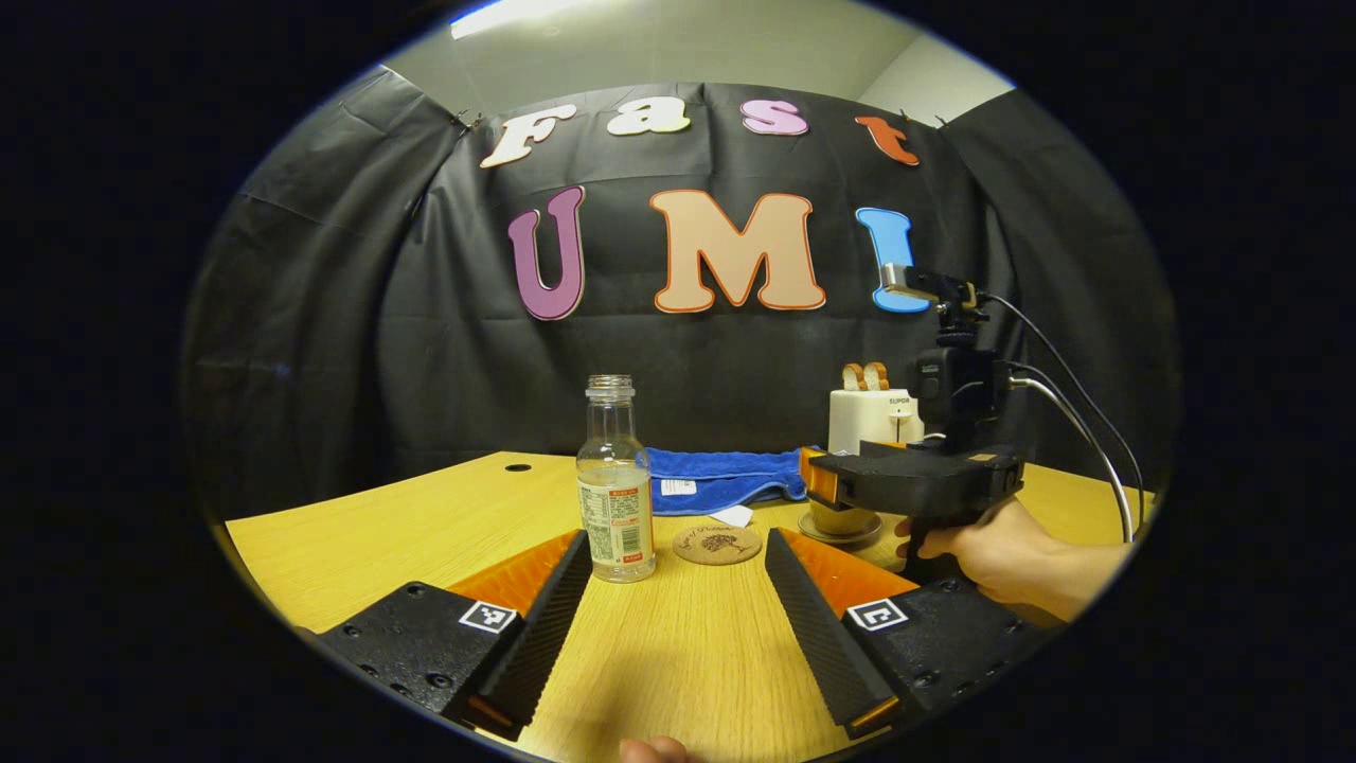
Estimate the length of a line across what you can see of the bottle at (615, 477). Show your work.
Actual size ~ 5.6 cm
Edges: (577, 480), (649, 476)
Size in the image = sqrt((649 - 577)**2 + (480 - 476)**2) = 72 px
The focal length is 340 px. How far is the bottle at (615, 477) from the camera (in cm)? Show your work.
Distance = focal length * actual size / size in the image = 340 * 5.6 / 72 = 26.4 cm
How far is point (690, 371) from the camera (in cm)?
66.2
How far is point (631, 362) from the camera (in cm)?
68.1
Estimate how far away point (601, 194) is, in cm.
63.2
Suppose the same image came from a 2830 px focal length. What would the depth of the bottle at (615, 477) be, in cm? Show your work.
Distance = focal length * actual size / size in the image = 2830 * 5.6 / 72 = 220.1 cm
